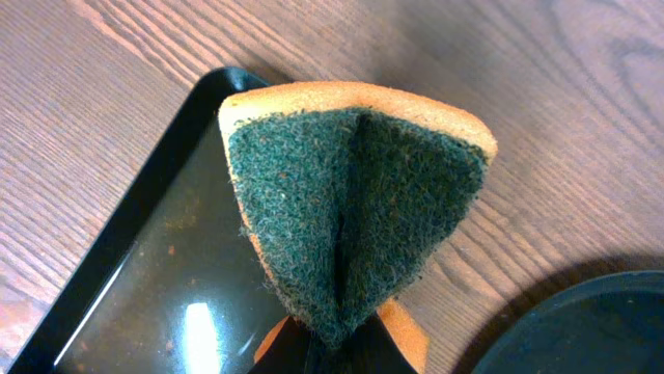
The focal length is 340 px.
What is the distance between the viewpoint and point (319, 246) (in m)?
0.069

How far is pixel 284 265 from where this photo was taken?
0.067 m

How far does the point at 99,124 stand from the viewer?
0.839 feet

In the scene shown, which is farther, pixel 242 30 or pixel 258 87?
pixel 242 30

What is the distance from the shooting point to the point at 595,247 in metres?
0.281

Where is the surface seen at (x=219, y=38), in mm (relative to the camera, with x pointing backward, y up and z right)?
(-267, 118, -92)

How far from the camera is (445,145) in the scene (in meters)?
0.060

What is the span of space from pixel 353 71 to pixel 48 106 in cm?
23.6

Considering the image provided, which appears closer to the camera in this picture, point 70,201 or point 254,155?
point 254,155

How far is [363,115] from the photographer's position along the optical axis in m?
0.066

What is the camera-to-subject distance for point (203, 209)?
0.255 metres

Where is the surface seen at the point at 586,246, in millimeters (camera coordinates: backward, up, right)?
(-280, -50, 212)

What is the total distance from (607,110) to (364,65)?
0.704 ft

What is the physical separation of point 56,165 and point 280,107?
0.275 m

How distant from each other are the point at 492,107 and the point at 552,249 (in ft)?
0.422

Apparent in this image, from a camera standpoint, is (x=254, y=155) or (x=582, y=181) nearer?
(x=254, y=155)

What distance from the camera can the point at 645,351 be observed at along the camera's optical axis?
27.3 centimetres
